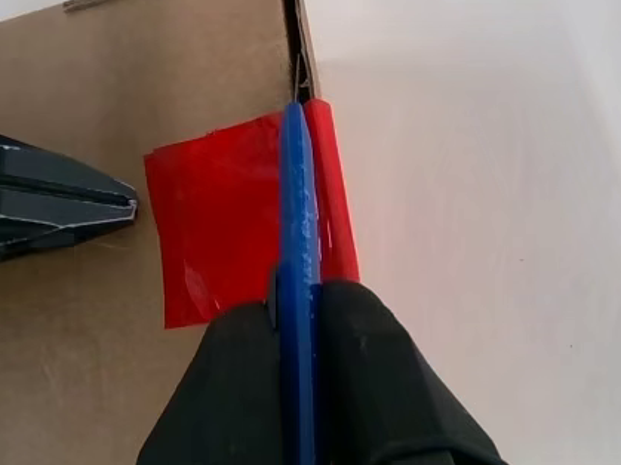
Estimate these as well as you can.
Is it pixel 558,160 or pixel 103,159 that's closer to the camera? Answer: Pixel 103,159.
Is the tape near 224,218 or the cutter near 297,286 the nearer one? Answer: The cutter.
Please identify which of pixel 138,255 and pixel 6,48 is nearest the camera. Answer: Pixel 138,255.
What's the range from the camera to pixel 257,153? Answer: About 12.6cm.
Estimate the distance that separates pixel 178,178 and the tape near 224,218. Answer: About 1.4cm.
quick q: pixel 236,94 under 7cm from the cam? True or false? Answer: False.
What's the z-distance of pixel 178,178 from the camera? Answer: About 12.8cm.
